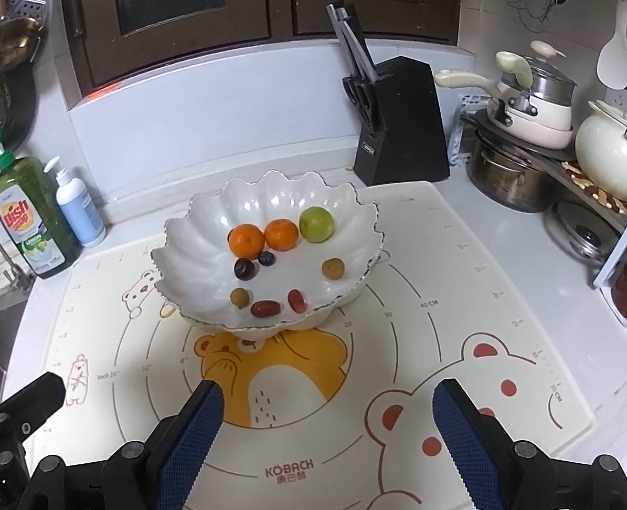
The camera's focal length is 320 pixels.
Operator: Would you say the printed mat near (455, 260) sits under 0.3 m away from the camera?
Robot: no
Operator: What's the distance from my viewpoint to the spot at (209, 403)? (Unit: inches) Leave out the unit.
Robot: 3.9
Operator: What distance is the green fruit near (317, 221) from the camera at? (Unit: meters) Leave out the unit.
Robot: 0.425
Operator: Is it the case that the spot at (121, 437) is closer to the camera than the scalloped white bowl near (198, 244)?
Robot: yes
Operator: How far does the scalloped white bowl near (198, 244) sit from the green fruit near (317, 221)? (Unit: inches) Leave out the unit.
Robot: 6.7
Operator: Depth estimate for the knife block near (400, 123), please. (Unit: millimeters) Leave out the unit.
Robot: 477
